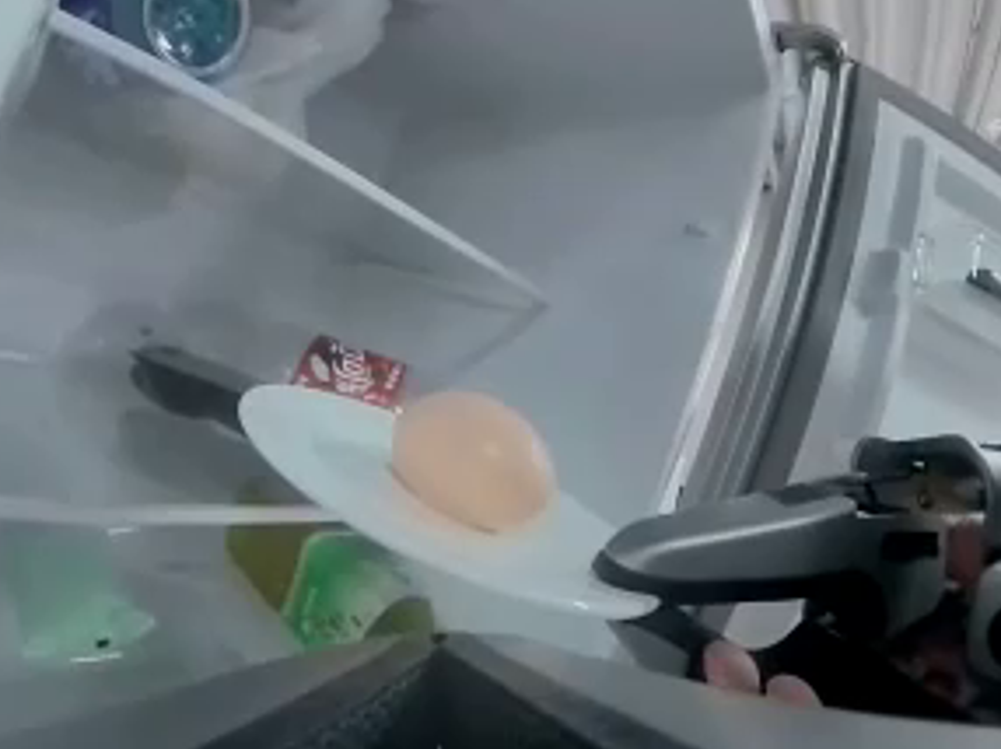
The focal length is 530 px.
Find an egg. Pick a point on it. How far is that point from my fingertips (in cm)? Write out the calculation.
Where the fingertips would meet: pixel (480, 621), depth: about 11.0 cm
Egg: pixel (467, 456), depth: about 16.2 cm
Ahead = object depth - fingertip depth = 16.2 - 11.0 = 5.2 cm
Right of the fingertips: about -0.1 cm
Down from the fingertips: about -2.9 cm
Straight-line distance = sqrt(ahead^2 + right^2 + down^2) = sqrt(5.2^2 + (-0.1)^2 + (-2.9)^2) = 6.0 cm
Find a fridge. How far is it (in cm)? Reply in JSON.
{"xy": [614, 201], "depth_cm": 43.7}
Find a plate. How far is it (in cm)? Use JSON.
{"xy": [327, 442], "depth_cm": 16.9}
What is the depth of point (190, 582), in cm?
51.9
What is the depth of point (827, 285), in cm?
32.8
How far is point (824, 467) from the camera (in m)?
0.323
